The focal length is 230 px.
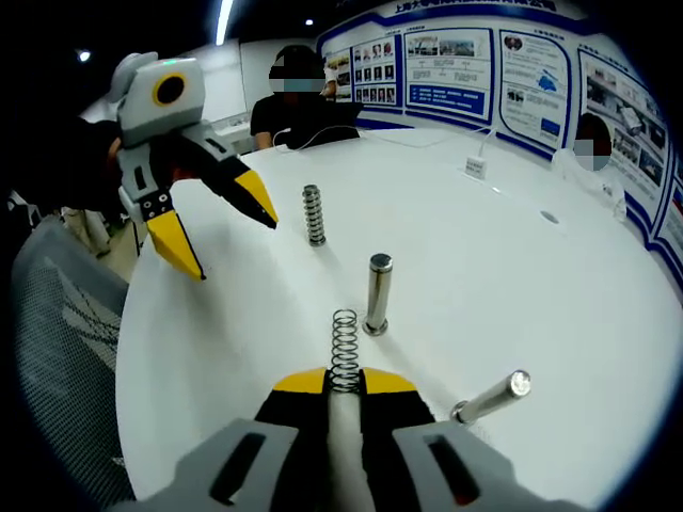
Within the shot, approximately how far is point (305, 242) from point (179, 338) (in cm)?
14.7

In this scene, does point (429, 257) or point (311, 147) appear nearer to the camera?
point (429, 257)

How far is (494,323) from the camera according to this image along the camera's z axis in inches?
5.37

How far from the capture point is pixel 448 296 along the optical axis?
16.0cm

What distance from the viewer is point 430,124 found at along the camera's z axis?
82.31 inches

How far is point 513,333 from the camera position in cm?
12.7

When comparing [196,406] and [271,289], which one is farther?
[271,289]

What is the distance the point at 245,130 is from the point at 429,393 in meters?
2.076

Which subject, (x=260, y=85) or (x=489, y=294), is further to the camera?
(x=260, y=85)

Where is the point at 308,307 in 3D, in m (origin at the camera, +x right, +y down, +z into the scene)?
(-0.026, 0.032, 0.159)

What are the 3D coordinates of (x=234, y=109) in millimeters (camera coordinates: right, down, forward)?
(-2090, -2916, 3116)

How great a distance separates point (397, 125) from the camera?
253.6cm

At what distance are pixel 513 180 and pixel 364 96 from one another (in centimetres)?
333.4

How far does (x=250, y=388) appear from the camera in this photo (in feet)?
0.368

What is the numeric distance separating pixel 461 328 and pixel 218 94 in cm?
477.1

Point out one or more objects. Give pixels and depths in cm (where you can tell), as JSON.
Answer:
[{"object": "loose spring", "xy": [344, 344], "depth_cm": 13.6}, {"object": "workbench", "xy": [555, 309]}]

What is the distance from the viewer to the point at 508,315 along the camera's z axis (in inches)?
5.49

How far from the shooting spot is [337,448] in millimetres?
87
